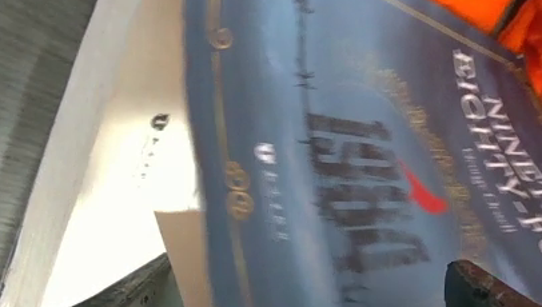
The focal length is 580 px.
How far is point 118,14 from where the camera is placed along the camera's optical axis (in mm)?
146

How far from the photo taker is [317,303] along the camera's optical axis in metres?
0.130

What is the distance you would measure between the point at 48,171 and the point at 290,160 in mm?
68

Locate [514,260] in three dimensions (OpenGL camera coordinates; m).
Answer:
(0.077, -0.034, -0.173)

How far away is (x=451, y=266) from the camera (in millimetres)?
128

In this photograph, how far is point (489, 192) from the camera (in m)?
0.191

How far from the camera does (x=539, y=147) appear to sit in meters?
0.225

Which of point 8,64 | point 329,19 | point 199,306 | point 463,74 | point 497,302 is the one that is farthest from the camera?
point 463,74

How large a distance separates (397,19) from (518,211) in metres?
0.079

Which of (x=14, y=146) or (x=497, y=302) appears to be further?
(x=14, y=146)

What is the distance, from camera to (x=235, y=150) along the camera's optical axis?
0.142 meters

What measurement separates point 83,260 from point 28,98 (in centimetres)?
4.8

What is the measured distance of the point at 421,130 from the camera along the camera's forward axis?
7.54 inches

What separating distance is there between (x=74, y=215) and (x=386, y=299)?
0.086 m

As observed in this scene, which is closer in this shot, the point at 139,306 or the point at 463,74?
the point at 139,306

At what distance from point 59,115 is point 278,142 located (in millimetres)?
61

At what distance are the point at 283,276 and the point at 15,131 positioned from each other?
83mm

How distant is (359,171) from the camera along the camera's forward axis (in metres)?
0.164

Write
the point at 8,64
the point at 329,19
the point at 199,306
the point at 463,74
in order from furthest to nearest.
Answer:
1. the point at 463,74
2. the point at 329,19
3. the point at 8,64
4. the point at 199,306

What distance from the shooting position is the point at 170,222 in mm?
142

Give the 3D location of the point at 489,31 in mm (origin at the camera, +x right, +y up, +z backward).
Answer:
(105, 59, -273)

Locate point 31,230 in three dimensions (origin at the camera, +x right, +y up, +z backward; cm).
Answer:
(-6.8, -2.2, -17.0)

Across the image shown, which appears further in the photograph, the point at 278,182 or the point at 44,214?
the point at 44,214
